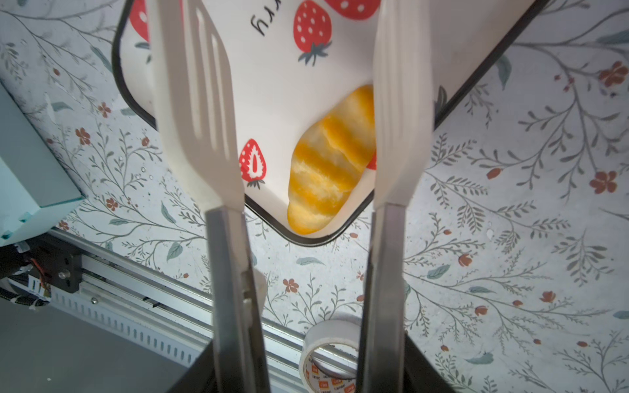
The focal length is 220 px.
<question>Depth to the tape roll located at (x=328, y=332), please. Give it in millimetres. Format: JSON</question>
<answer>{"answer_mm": 241}</answer>
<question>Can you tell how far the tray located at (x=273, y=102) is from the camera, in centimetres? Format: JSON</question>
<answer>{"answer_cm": 20.2}</answer>
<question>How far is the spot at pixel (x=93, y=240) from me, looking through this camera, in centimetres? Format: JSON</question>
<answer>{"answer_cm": 29.0}</answer>
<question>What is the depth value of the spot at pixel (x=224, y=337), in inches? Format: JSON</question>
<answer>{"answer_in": 2.2}</answer>
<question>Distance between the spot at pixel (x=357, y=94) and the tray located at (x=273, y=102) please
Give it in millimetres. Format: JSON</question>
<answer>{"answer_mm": 80}</answer>
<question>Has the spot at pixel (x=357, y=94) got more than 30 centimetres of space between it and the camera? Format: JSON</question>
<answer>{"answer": false}</answer>
